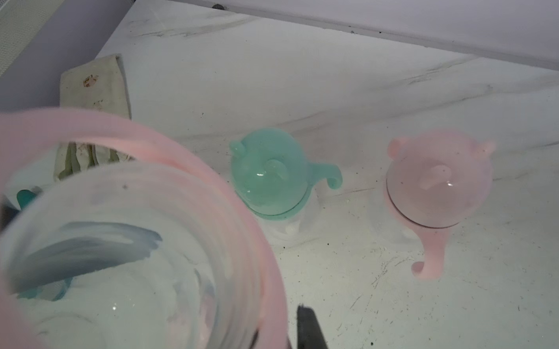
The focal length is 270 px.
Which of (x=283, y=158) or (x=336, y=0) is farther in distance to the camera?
(x=336, y=0)

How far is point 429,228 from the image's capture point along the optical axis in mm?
211

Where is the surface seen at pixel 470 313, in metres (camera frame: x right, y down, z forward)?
(0.216, 0.146, 0.297)

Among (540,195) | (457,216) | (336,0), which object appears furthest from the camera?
(336,0)

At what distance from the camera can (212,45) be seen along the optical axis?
1.669 feet

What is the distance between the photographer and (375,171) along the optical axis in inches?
14.62

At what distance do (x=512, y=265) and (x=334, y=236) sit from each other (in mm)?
205

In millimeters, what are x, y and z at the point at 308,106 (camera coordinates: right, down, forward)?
(47, -102, 426)

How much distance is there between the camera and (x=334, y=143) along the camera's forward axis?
0.396 meters

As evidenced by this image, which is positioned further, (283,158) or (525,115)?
(525,115)

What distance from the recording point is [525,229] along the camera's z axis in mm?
316

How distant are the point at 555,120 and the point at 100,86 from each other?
736 mm

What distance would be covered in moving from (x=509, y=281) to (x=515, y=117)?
208 mm

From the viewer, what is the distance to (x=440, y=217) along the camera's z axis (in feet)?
0.610

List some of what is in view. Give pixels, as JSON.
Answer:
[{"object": "pink two-handled ring", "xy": [248, 228]}]

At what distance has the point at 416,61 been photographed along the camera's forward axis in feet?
1.382

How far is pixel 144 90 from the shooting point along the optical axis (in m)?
0.498

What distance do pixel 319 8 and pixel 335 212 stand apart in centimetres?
35.8
